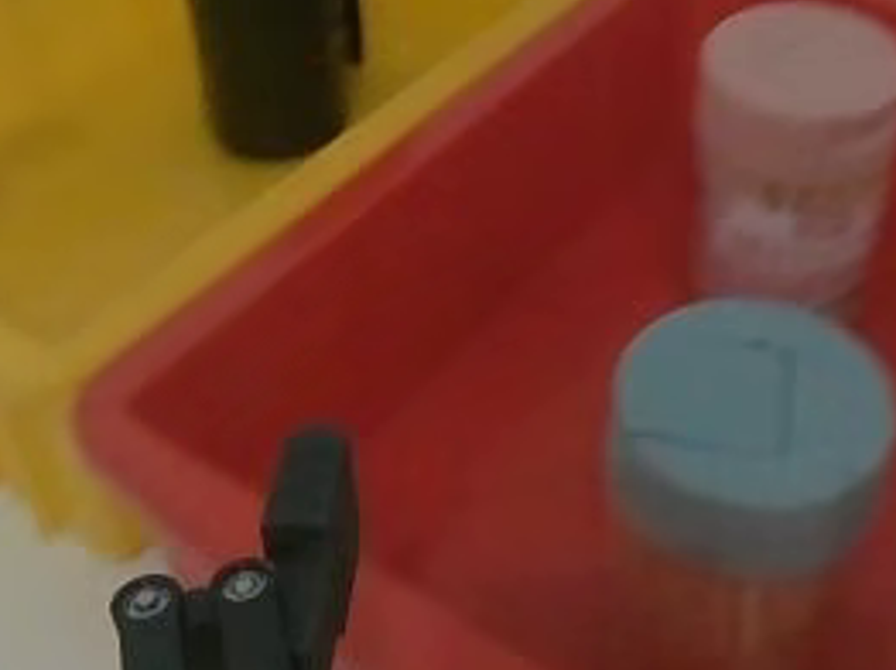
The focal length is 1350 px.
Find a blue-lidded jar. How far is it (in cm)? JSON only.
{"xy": [757, 439], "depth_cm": 23.0}
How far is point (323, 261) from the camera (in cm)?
29.2
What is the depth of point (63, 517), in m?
0.305
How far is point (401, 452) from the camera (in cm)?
33.1
